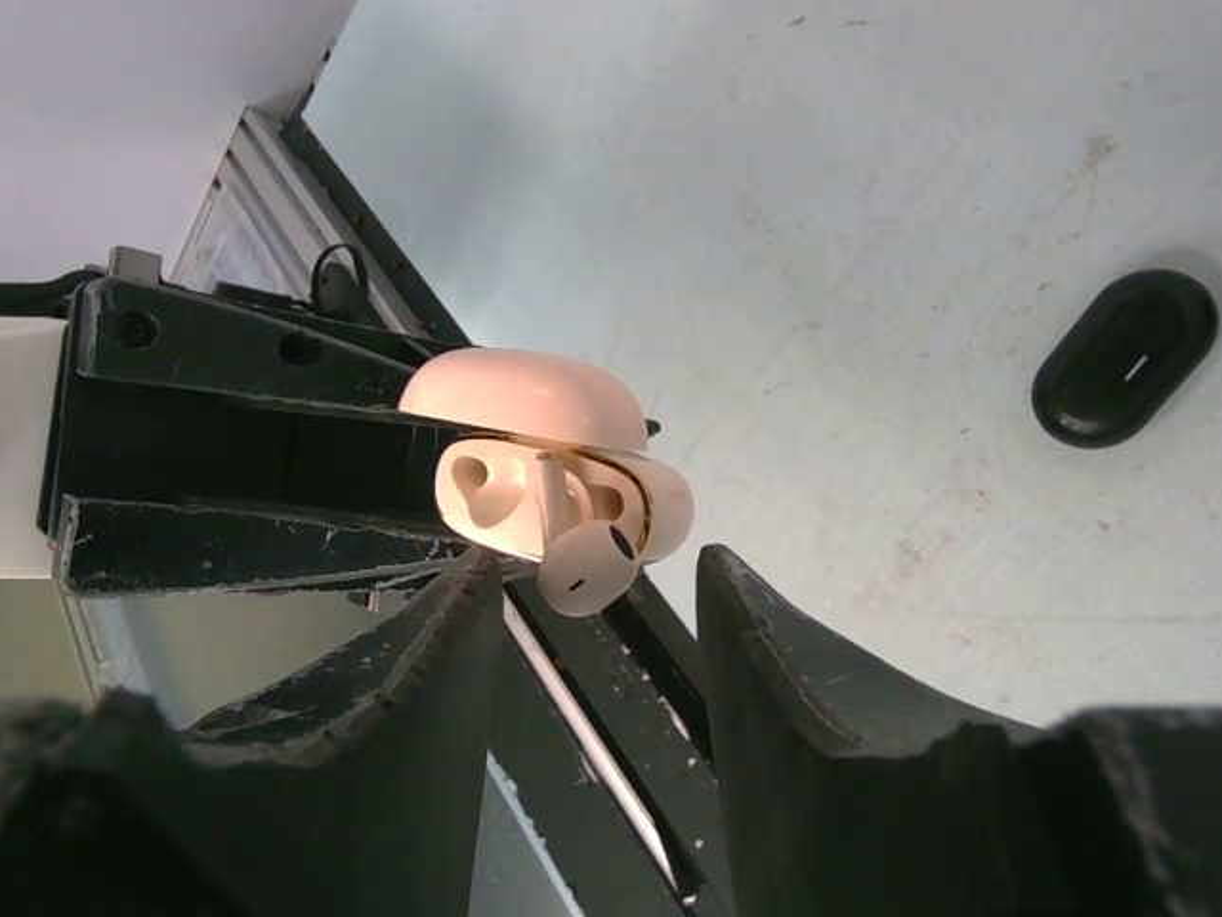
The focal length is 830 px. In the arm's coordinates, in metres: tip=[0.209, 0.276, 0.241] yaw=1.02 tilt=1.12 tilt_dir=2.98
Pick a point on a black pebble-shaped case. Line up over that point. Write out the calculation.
Black pebble-shaped case: pixel (1123, 358)
Going straight down, the gripper lands at: (596, 558)
Error right in the picture ~ 0.062 m
Error up in the picture ~ 0.064 m
Picture right, in the arm's axes = (cos(yaw), sin(yaw)) = (cos(1.02), sin(1.02)) = (0.523, 0.852)
Picture up, in the arm's axes = (-sin(yaw), cos(yaw)) = (-0.852, 0.523)
Move = error right * picture right + error up * picture up = 0.062 * (0.523, 0.852) + 0.064 * (-0.852, 0.523) = (-0.022, 0.086) m
Goal = tip + move = (0.209, 0.276) + (-0.022, 0.086) = (0.187, 0.362) m
Distance to move = sqrt((-0.022)**2 + 0.086**2) = 0.089 m
Lined up before the move (within 0.02 m)? 0.089 >= 0.02, so no
